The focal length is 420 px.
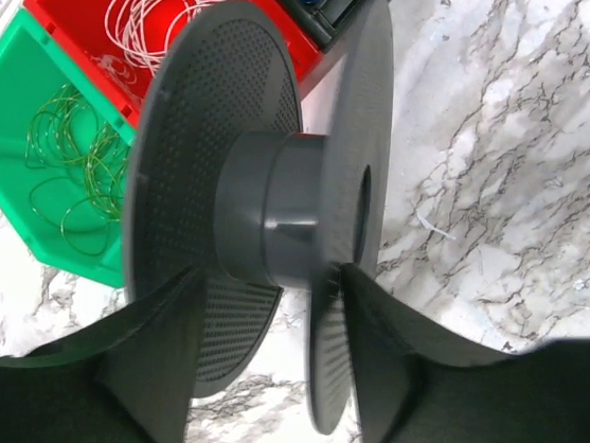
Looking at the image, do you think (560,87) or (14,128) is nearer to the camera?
(560,87)

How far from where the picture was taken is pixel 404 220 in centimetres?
30.2

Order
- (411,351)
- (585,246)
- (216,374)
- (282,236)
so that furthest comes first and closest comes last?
(585,246) → (216,374) → (282,236) → (411,351)

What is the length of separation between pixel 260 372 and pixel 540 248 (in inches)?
8.93

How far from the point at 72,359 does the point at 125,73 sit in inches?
12.91

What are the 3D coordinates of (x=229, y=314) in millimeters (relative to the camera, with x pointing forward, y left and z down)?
(189, 30, 42)

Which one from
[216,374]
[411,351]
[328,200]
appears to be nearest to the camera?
[411,351]

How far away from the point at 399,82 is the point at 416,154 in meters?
0.05

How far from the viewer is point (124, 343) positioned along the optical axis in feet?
0.26

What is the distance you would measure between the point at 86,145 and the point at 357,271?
1.082 ft

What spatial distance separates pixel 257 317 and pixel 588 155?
23.6cm

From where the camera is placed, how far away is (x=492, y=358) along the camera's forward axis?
65 mm

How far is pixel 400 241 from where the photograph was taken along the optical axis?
30.3 cm

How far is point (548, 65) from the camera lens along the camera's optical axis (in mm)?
274

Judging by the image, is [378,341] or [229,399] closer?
[378,341]

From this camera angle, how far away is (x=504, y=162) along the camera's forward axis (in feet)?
0.93

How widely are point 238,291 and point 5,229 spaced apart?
338mm

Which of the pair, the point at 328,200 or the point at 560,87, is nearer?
the point at 328,200

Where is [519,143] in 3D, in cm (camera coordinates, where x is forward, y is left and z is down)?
(28.0, -15.2, -5.3)

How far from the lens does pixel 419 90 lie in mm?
297

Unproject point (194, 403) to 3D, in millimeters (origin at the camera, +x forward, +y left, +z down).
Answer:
(352, 86, 155)

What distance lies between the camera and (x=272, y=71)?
0.20m

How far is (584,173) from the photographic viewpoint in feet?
0.88
